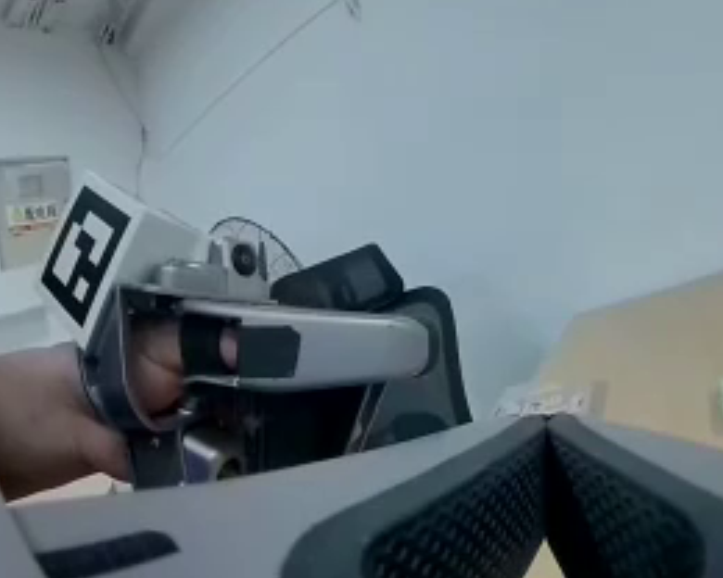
1. From this vantage point, how far off is point 604,359?
A: 1376 mm
B: 776 mm
B: 776 mm
2. Report the depth value at point 707,56.
A: 1381 mm
B: 748 mm
B: 748 mm
3. How far from point 615,343 is point 293,187?
A: 1489 mm
B: 2605 mm
C: 4555 mm
A: 1489 mm
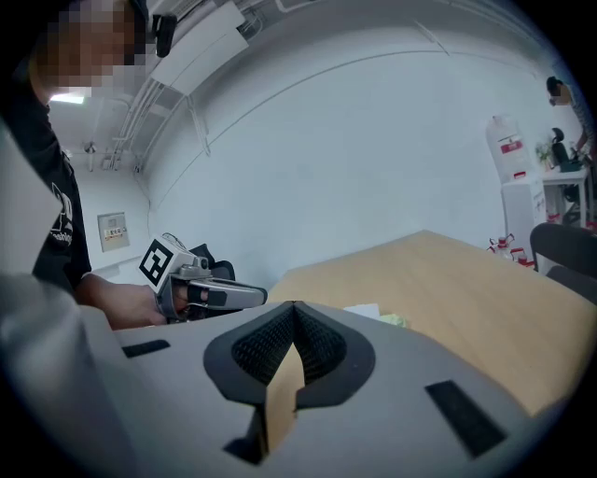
4. From this vantage point, how far off is point 275,252?
A: 1138 mm
B: 1989 mm
A: 1138 mm
5. Report the depth value at point 181,274.
A: 328 mm
B: 158 mm
B: 158 mm
6. How far from point 232,181 is point 181,274?
A: 592 mm
B: 847 mm
C: 1733 mm
D: 1212 mm
D: 1212 mm
